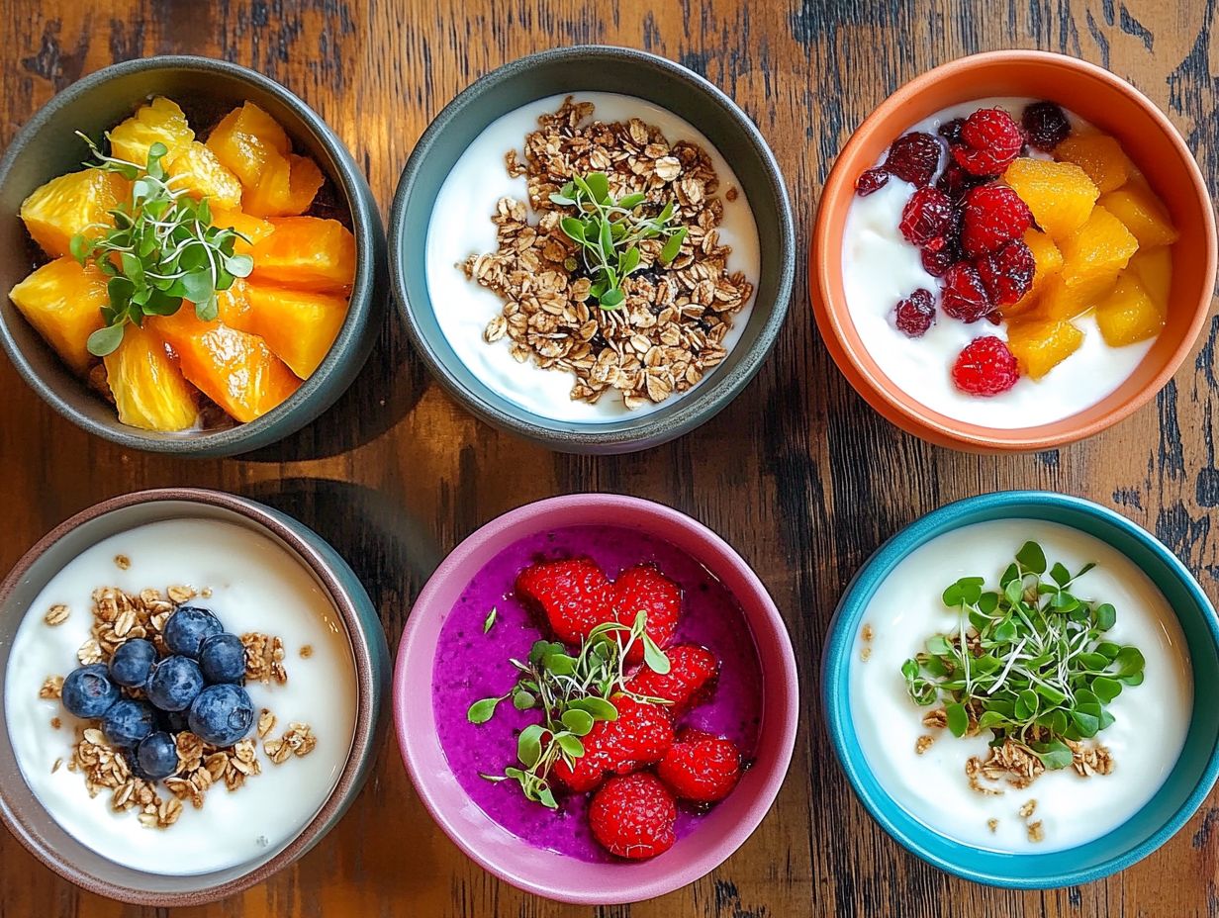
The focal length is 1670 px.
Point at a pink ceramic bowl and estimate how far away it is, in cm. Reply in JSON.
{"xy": [553, 864], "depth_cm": 54.2}
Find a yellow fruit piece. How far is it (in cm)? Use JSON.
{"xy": [63, 308], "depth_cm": 52.7}
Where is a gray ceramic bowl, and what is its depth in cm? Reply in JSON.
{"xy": [624, 82], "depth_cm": 55.2}
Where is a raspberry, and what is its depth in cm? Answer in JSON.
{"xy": [987, 141], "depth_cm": 53.6}
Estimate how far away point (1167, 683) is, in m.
0.559
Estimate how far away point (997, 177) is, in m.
0.544
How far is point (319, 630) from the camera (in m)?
0.538
